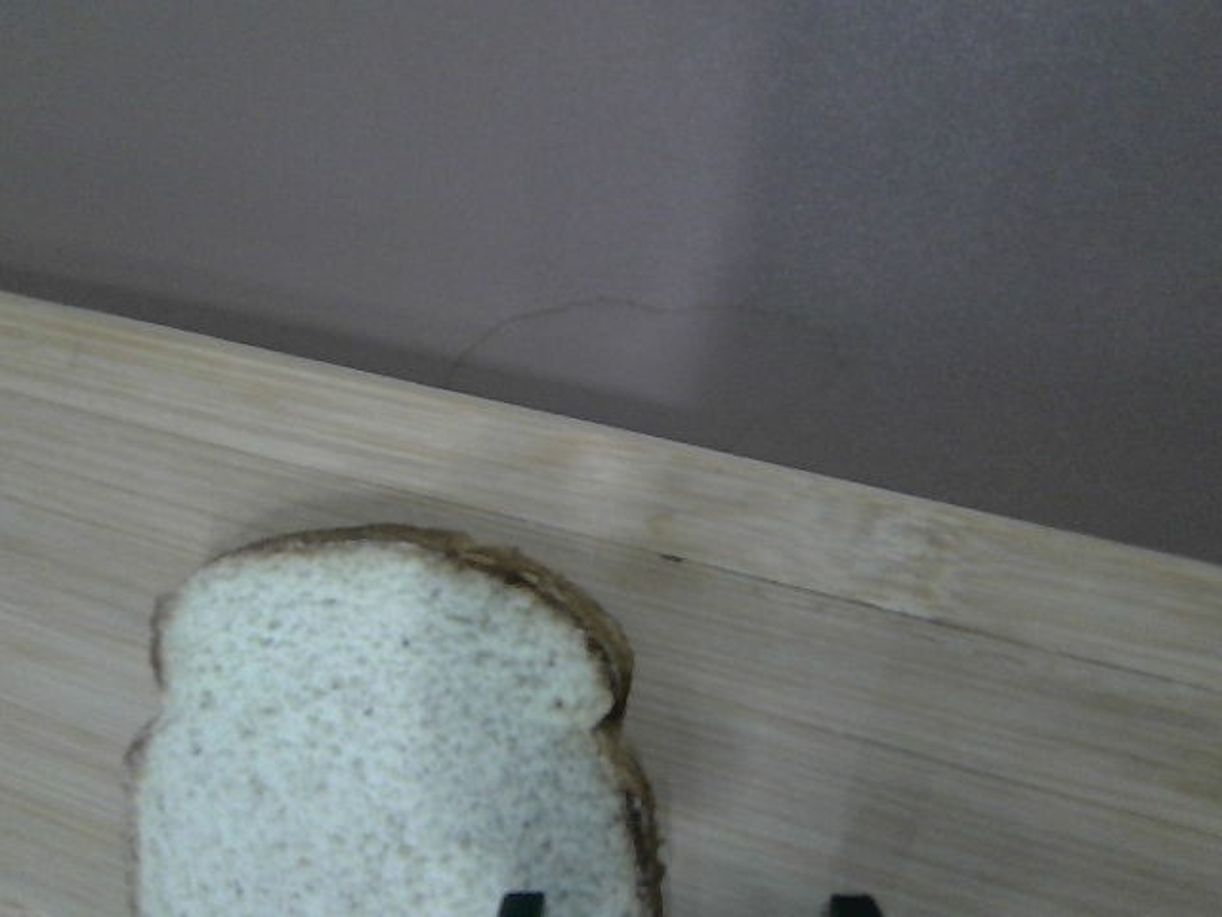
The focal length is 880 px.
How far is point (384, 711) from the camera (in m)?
0.16
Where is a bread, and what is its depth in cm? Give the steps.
Pixel: (384, 736)
Opposite edges: (155, 721), (619, 721)
Size in the image = 619 − 155 = 464 px
True size ≈ 8.8 cm
Distance = focal length × true size / size in the image = 880 × 8.8 / 464 = 16.7 cm
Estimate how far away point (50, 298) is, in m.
0.20
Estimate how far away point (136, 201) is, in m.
0.20
